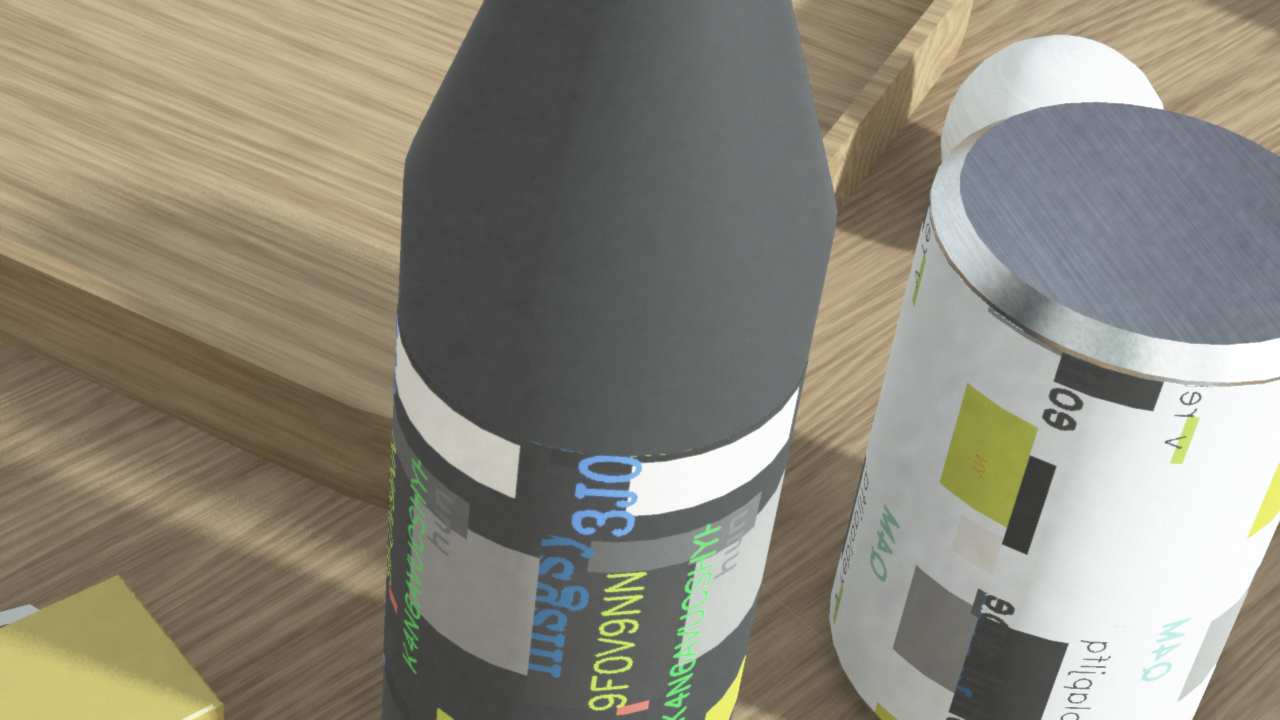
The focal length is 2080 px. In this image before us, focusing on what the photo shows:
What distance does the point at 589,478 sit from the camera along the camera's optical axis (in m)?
0.282

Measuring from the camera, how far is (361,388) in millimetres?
450

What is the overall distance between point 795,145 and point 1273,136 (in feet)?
1.118

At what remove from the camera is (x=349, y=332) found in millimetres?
463

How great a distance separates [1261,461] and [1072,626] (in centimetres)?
4.4

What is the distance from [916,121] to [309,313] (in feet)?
0.596

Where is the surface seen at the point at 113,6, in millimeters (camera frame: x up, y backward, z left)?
(94, -552, 140)

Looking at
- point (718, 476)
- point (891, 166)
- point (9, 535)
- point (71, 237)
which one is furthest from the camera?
point (891, 166)

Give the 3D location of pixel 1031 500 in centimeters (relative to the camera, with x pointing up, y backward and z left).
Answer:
(-2.3, -34.2, -6.4)

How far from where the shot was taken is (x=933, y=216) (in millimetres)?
344

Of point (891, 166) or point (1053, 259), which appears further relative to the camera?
point (891, 166)

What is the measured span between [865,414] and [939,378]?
0.120 meters

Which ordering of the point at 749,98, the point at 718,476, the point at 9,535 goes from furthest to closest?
the point at 9,535 > the point at 718,476 > the point at 749,98

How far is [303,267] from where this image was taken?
47.9 cm

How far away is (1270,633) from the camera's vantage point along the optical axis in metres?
0.428

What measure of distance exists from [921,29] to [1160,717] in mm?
225

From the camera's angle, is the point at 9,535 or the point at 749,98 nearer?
the point at 749,98

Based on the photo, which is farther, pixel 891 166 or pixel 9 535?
pixel 891 166

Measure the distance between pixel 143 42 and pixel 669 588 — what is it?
0.979 feet

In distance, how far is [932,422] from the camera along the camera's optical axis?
351 mm

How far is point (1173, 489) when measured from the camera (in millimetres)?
334

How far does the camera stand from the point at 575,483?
0.283 metres

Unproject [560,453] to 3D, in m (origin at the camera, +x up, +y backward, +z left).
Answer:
(-0.013, -0.280, 0.011)
